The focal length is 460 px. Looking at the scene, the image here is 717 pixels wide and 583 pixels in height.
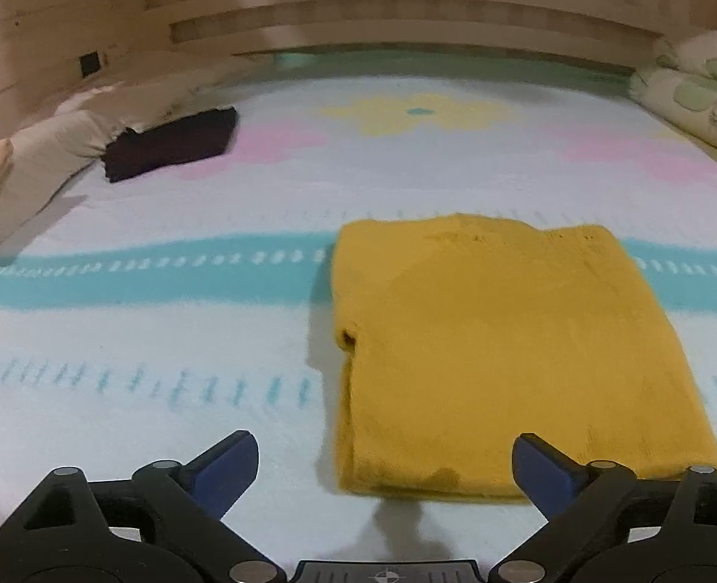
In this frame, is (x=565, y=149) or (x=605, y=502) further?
(x=565, y=149)

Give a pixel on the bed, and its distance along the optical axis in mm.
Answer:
[147,391], 230 mm

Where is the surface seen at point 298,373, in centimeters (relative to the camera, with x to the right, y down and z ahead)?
(-3.2, 4.3, 23.6)

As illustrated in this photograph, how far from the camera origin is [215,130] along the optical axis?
2.089 feet

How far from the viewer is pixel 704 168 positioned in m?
0.505

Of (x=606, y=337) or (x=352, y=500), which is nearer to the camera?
(x=352, y=500)

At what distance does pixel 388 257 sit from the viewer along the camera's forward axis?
27.8 cm

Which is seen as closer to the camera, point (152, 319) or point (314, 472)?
point (314, 472)

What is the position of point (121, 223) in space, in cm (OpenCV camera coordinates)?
(-24.9, -7.6, 42.9)

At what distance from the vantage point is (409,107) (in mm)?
700

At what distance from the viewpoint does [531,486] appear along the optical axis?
0.349 feet

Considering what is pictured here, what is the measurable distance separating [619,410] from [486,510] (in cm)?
7.5

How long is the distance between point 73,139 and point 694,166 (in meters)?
0.932

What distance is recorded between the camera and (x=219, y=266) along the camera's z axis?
1.101ft

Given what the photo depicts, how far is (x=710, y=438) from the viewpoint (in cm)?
15.8

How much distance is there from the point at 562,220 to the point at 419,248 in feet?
0.563

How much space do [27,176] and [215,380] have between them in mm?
491

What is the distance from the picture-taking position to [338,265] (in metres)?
0.272
